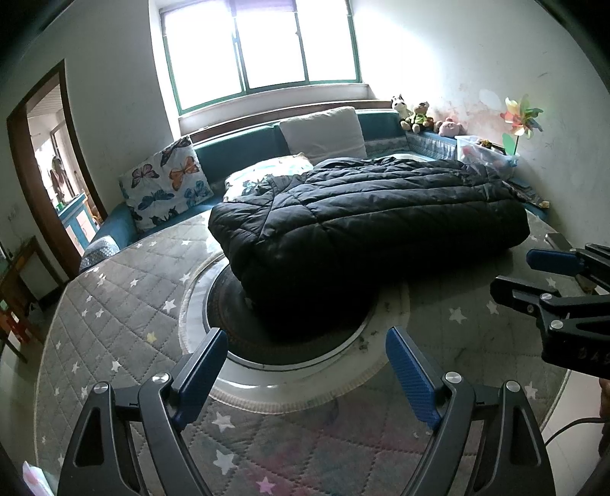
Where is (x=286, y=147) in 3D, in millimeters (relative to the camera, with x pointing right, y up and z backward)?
(-128, 868, -1615)

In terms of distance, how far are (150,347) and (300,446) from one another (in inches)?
9.51

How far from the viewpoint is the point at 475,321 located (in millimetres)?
215

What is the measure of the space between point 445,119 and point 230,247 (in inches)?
87.68

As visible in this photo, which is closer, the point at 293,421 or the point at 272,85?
the point at 293,421

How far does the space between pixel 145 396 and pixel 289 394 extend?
17.6 centimetres

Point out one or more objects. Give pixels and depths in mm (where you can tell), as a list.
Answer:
- round white ring (289, 388)
- jacket (365, 226): 245 mm

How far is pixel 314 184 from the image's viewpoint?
14.05 inches

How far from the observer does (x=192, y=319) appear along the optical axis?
0.975 feet

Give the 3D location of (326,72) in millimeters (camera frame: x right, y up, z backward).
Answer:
(266, 2270, -2112)

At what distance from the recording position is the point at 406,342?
0.09m

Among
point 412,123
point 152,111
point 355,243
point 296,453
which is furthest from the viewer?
point 412,123

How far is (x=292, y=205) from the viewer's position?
0.29 m

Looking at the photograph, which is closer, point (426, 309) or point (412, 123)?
point (426, 309)

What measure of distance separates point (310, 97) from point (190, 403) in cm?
271.3

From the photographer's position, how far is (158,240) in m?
0.49

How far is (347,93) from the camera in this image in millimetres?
2186

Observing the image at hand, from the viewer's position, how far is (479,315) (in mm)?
219
